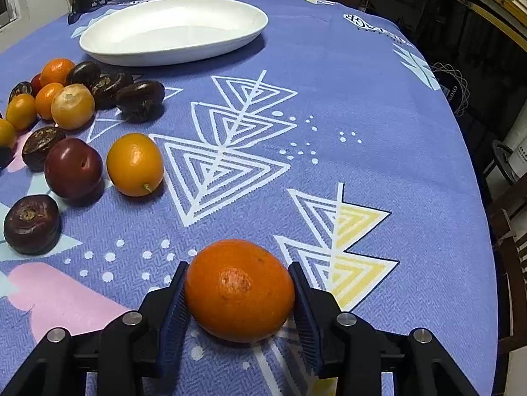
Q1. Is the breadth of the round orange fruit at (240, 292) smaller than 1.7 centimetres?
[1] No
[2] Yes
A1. 1

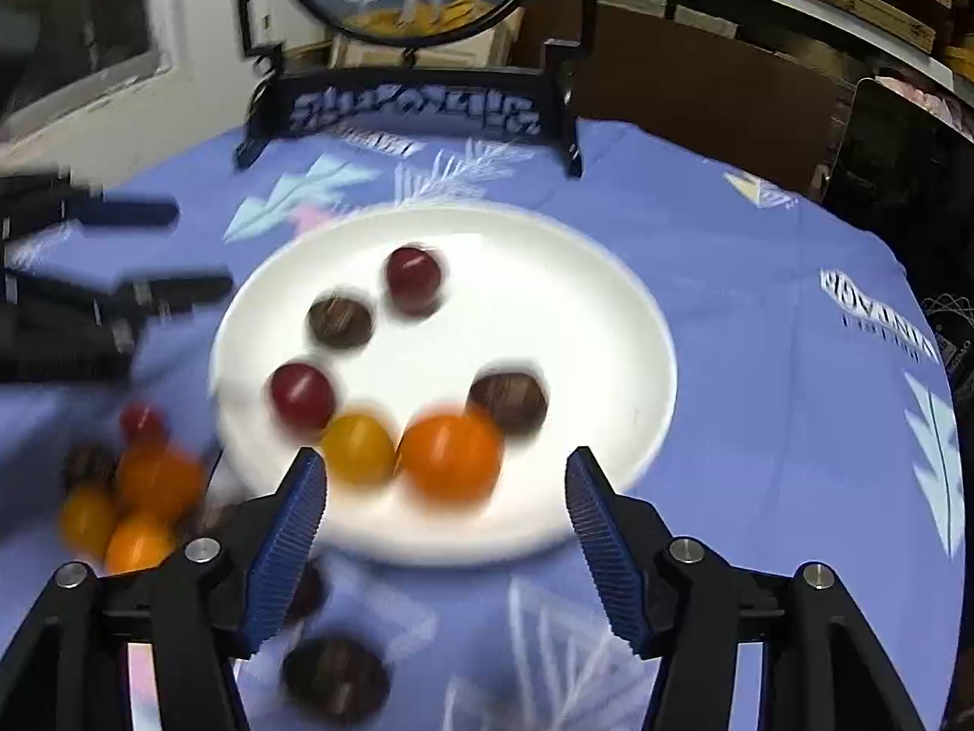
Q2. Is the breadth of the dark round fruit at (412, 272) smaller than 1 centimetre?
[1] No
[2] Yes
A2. 1

